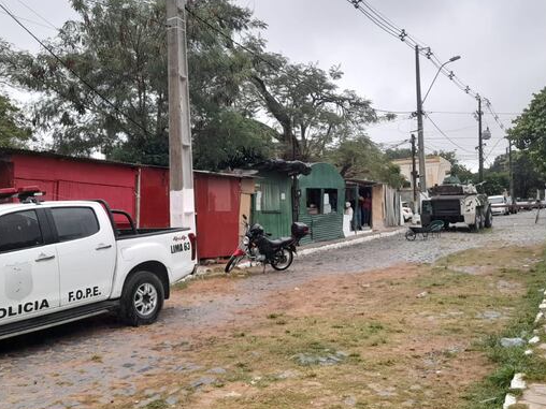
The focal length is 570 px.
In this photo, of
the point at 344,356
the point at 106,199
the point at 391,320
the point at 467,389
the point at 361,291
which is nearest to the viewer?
the point at 467,389

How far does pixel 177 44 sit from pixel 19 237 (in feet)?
21.9

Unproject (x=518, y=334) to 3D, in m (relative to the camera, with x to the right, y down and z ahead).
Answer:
(2.72, 1.44, 6.38)

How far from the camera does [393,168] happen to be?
35.5m

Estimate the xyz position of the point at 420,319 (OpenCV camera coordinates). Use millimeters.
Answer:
(1891, 1470, 7351)

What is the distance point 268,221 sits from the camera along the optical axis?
19288 mm

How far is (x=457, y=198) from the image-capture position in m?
23.0

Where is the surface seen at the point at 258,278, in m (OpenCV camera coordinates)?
(-0.31, 1.59, 12.32)

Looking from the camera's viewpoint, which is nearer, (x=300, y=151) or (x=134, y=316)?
(x=134, y=316)

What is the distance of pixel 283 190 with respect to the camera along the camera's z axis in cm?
2039

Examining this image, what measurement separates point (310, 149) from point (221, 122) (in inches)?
464

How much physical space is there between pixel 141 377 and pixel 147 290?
2505 millimetres

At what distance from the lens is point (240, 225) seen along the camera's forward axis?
16893 mm

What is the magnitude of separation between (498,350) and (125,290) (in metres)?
4.53

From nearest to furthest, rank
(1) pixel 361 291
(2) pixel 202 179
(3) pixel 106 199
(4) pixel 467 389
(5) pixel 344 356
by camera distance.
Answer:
(4) pixel 467 389
(5) pixel 344 356
(1) pixel 361 291
(3) pixel 106 199
(2) pixel 202 179

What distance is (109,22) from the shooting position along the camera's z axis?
16543 mm

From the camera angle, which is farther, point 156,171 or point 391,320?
point 156,171

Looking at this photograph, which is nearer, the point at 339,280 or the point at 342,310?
the point at 342,310

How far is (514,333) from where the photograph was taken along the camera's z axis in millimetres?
6433

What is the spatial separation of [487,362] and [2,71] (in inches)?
756

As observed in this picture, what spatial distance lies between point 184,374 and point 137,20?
44.3ft

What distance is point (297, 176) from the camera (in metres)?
21.1

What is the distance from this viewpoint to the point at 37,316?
6354mm
